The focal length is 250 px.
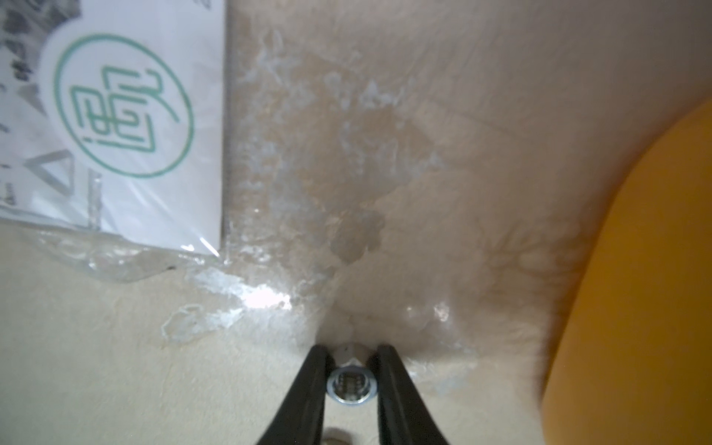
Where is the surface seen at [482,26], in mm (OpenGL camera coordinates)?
(34, 48, -66)

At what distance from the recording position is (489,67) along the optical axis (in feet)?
0.224

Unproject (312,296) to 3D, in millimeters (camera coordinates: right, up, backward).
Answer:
(-14, -25, -91)

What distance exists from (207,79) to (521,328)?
0.419 feet

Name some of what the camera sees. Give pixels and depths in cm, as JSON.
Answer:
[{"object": "bagged leaflet", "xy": [115, 115], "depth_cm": 6.7}, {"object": "bench", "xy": [423, 154], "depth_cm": 7.5}]

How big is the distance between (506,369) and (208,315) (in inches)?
4.61

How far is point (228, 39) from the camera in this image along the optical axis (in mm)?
67

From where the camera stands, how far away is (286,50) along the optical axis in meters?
0.068

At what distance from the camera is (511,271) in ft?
0.283

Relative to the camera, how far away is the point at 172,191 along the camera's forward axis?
2.92 inches

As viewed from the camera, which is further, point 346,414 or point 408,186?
point 346,414

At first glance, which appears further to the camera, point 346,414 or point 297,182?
point 346,414

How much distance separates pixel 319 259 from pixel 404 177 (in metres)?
0.038

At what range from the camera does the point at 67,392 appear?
4.22 inches

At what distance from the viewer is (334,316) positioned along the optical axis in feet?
0.305

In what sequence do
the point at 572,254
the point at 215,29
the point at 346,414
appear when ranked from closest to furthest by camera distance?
the point at 215,29 < the point at 572,254 < the point at 346,414

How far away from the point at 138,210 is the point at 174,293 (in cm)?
3.2

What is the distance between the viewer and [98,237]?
8.6 cm
